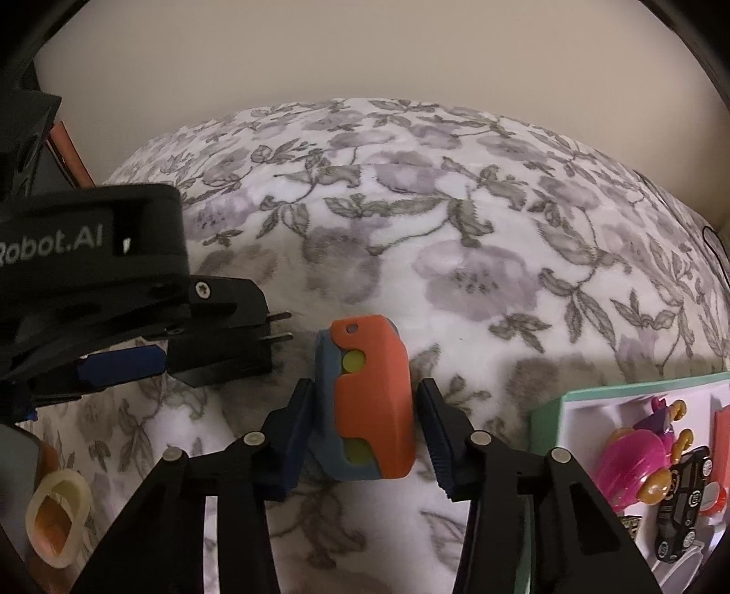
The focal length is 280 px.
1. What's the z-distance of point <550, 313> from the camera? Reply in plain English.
About 5.3 inches from the camera.
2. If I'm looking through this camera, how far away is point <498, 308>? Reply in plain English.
It's about 5.5 inches away.
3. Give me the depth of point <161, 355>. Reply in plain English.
I'd estimate 5.3 inches.
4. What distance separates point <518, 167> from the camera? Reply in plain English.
It's roughly 8.0 inches from the lens.
